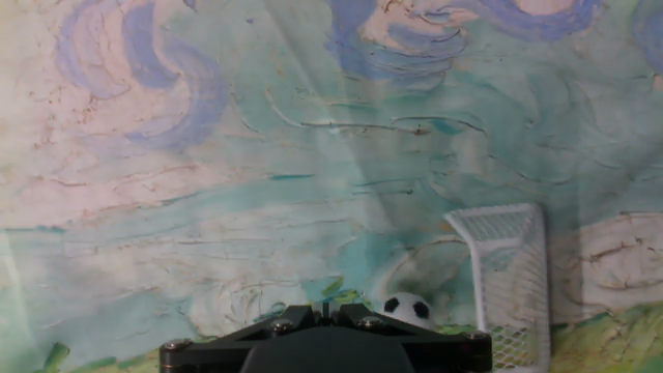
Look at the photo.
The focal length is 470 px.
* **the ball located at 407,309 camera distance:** 27.0 cm
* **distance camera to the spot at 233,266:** 29.4 cm
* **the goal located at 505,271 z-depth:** 29.3 cm
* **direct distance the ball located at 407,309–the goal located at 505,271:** 7.0 cm
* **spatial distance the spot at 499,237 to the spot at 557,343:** 11.7 cm
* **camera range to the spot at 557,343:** 30.1 cm
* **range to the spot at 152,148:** 28.2 cm
